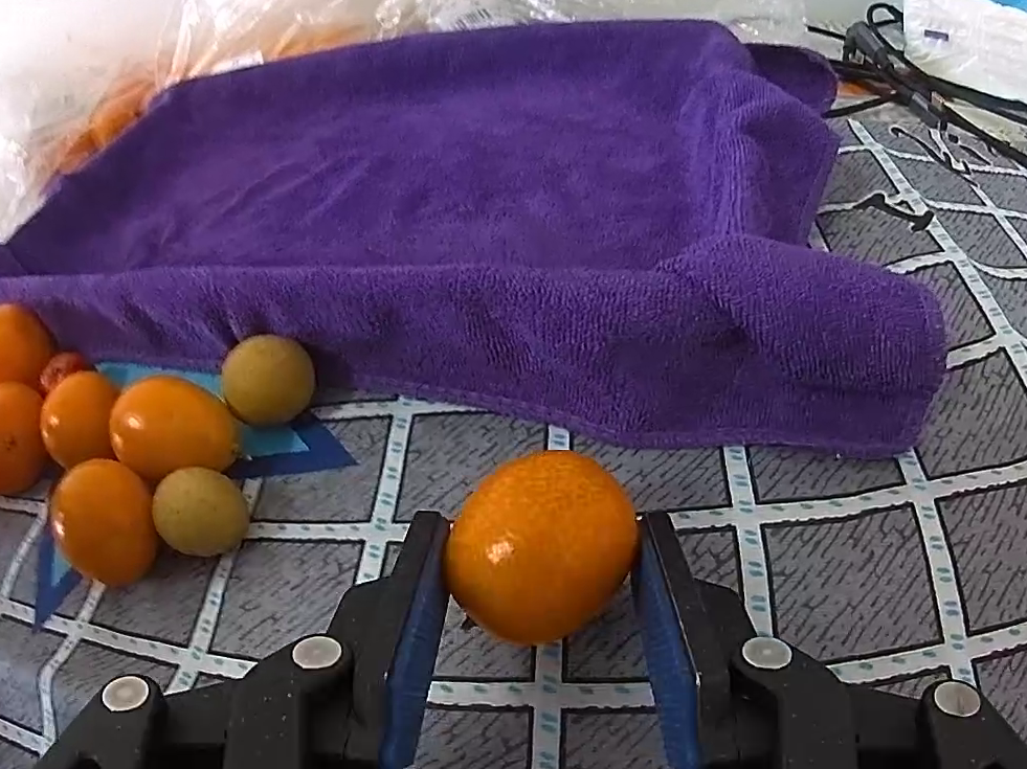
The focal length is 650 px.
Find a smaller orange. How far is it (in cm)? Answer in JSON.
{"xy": [540, 545], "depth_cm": 9.9}
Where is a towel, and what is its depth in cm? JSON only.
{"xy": [477, 221], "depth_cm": 22.6}
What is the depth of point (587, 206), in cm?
22.3
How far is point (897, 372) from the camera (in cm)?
12.6
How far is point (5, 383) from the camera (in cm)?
17.2
